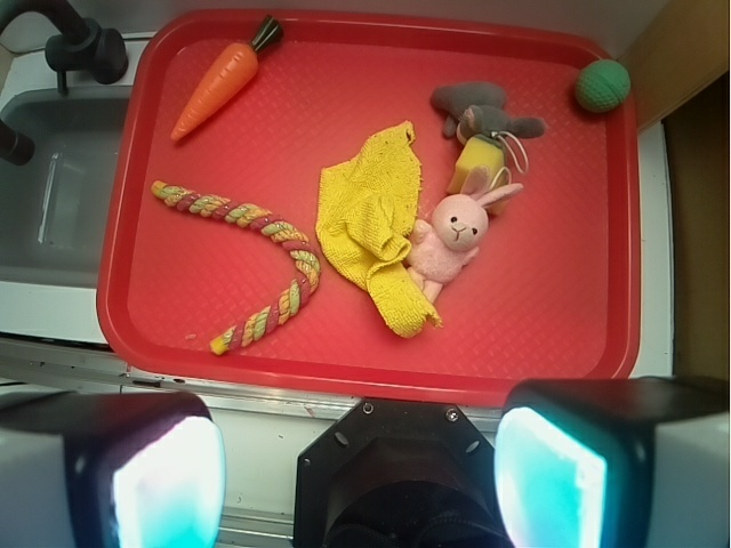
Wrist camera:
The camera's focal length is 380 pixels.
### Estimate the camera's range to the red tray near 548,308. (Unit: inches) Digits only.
11

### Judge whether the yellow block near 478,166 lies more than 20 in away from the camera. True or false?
False.

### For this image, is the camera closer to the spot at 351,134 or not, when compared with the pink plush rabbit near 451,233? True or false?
False.

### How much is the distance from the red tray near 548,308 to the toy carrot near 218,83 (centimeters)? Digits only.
31

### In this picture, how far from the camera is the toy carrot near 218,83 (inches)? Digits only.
11

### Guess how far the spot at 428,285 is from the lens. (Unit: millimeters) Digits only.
270

